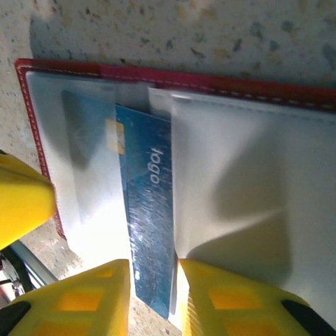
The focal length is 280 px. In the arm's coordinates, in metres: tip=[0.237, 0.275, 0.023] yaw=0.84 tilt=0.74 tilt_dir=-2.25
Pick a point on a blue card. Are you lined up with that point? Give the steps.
Blue card: at (148, 217)
Spot straight below the gripper: (165, 261)
Offset right in the picture ~ -0.008 m
Offset up in the picture ~ 0.015 m
Picture right, in the arm's axes = (cos(yaw), sin(yaw)) = (cos(0.84), sin(0.84)) = (0.667, 0.745)
Picture up, in the arm's axes = (-sin(yaw), cos(yaw)) = (-0.745, 0.667)
Move = offset right * picture right + offset up * picture up = -0.008 * (0.667, 0.745) + 0.015 * (-0.745, 0.667) = (-0.017, 0.004) m
Target = tip + move = (0.237, 0.275) + (-0.017, 0.004) = (0.220, 0.279) m
Distance to move = sqrt((-0.017)**2 + 0.004**2) = 0.017 m
Lined up (within 0.02 m)? 0.017 < 0.02, so yes
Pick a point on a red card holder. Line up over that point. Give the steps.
Red card holder: at (218, 84)
Spot straight below the gripper: (165, 261)
Offset right in the picture ~ 0.010 m
Offset up in the picture ~ 0.062 m
Picture right, in the arm's axes = (cos(yaw), sin(yaw)) = (cos(0.84), sin(0.84)) = (0.667, 0.745)
Picture up, in the arm's axes = (-sin(yaw), cos(yaw)) = (-0.745, 0.667)
Move = offset right * picture right + offset up * picture up = 0.010 * (0.667, 0.745) + 0.062 * (-0.745, 0.667) = (-0.040, 0.049) m
Target = tip + move = (0.237, 0.275) + (-0.040, 0.049) = (0.197, 0.324) m
Distance to move = sqrt((-0.040)**2 + 0.049**2) = 0.063 m
Already lined up (within 0.02 m)? 0.063 >= 0.02, so no
